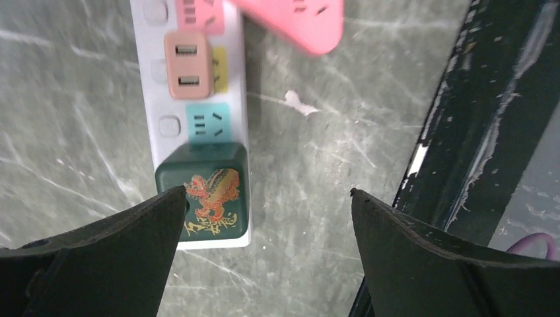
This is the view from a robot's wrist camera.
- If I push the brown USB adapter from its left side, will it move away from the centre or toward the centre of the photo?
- toward the centre
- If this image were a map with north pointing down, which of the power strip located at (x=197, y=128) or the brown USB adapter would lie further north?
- the power strip
